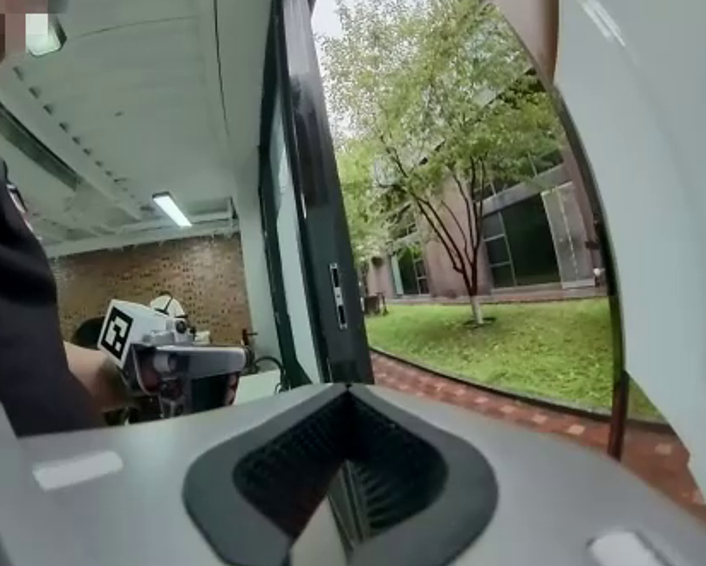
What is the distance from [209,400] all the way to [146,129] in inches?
111.66

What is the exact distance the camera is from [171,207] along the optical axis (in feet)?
9.575

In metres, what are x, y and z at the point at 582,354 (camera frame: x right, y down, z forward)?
(2.265, 0.749, 2.050)

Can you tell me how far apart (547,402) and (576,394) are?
244 millimetres

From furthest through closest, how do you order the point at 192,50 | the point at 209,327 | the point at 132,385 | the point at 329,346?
1. the point at 209,327
2. the point at 192,50
3. the point at 329,346
4. the point at 132,385

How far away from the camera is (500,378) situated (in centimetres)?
225.2

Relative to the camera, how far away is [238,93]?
5.524 ft

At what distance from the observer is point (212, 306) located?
405.3 cm

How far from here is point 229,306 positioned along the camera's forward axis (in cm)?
413.8

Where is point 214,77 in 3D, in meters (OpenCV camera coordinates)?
(-1.069, -1.563, 1.489)

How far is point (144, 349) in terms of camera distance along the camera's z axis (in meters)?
0.242

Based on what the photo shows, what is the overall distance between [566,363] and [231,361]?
2.888m

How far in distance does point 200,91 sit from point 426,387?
11.479 feet

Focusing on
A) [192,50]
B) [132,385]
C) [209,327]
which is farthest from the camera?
[209,327]

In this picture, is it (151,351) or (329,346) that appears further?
(329,346)

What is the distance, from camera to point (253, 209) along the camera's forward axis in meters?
3.328

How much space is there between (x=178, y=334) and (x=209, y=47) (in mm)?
2037

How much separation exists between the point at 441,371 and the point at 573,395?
1.451 metres

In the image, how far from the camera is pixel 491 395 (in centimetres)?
203.5

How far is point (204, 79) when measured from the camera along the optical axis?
1.478 meters

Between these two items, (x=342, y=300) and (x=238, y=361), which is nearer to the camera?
(x=238, y=361)

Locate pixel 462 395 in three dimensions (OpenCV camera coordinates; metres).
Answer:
(1.006, 1.052, 2.207)

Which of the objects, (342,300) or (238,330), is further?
(238,330)
